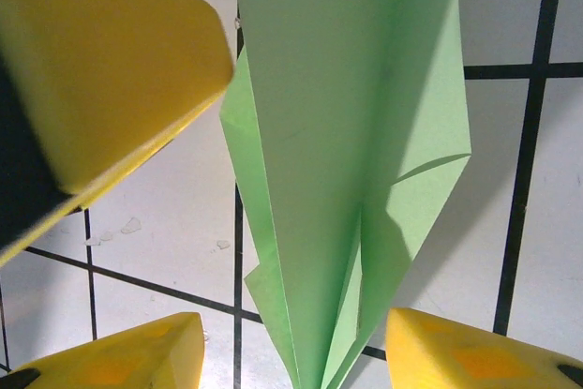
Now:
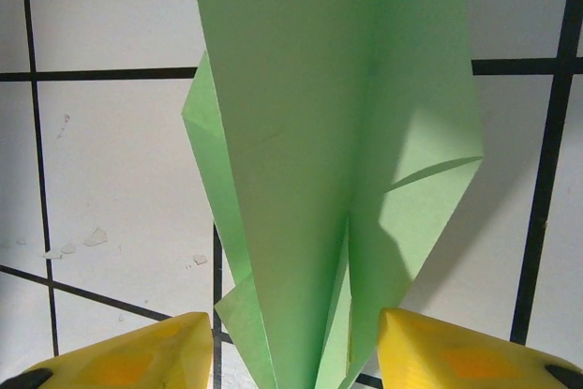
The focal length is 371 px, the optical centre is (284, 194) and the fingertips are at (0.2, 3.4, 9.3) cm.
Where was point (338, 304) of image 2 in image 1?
[350, 278]
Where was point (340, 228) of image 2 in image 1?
[354, 214]
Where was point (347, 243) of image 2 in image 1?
[359, 227]
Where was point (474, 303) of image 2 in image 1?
[464, 281]
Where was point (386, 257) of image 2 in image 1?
[391, 239]
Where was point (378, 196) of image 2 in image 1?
[385, 188]
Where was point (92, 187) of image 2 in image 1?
[128, 182]
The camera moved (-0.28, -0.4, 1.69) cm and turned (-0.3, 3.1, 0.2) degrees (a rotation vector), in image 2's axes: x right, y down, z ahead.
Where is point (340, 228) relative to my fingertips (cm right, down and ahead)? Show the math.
Match in image 1: (354, 214)
Lens distortion: small
Corrected for the turn = (354, 214) rotated by (0.3, -3.1, -0.2) degrees = (333, 212)
Parallax in y = 212 - 228 = -16 px
Pixels from centre = 212 - 194 = 18 px
Depth = (focal length * move down - pixels from centre * move ahead) / parallax = (371 * (-0.4) - 18 * 1.69) / (-16) = (-148.4 - 30.42) / (-16) = -178.82 / (-16) = 11.2 cm
Right of the camera = (x - centre x) * depth / focal length = (340 - 284) * 11.2 / 371 = 1.7 cm
Down from the camera = (y - centre y) * depth / focal length = (228 - 194) * 11.2 / 371 = 1.0 cm
From the fingertips = (right, down, depth) - fingertips = (1.7, 1.0, 11.2) - (0.2, 3.4, 9.3) = (1.5, -2.4, 1.9) cm
If I closed now, would that point be between the fingertips? no
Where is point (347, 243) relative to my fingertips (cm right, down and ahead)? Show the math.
Match in image 1: (359, 227)
Lens distortion: small
Corrected for the turn = (359, 227) rotated by (0.3, -3.1, -0.2) degrees = (338, 225)
Parallax in y = 225 - 243 = -18 px
Pixels from centre = 225 - 194 = 31 px
Depth = (focal length * move down - pixels from centre * move ahead) / parallax = (371 * (-0.4) - 31 * 1.69) / (-18) = (-148.4 - 52.39) / (-18) = -200.79 / (-18) = 11.2 cm
Right of the camera = (x - centre x) * depth / focal length = (347 - 284) * 11.2 / 371 = 1.9 cm
Down from the camera = (y - centre y) * depth / focal length = (243 - 194) * 11.2 / 371 = 1.5 cm
From the fingertips = (right, down, depth) - fingertips = (1.9, 1.5, 11.2) - (0.2, 3.4, 9.3) = (1.7, -1.9, 1.9) cm
If I closed now, would that point be between the fingertips? no
